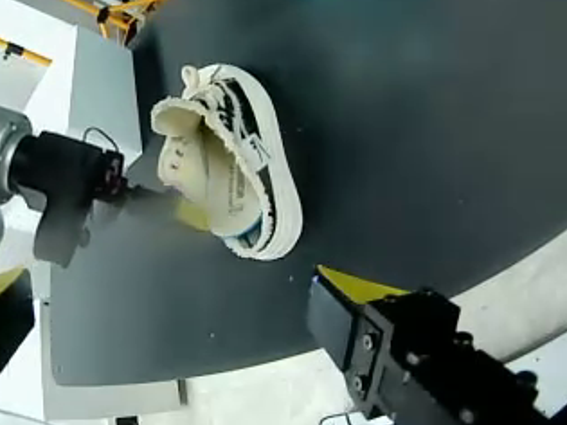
Of the pair the point at (143, 99) and the point at (211, 420), the one farther out is the point at (211, 420).
The depth of the point at (27, 298) is 3.8 inches.
The camera sees the point at (94, 72) at a depth of 23.1 inches.
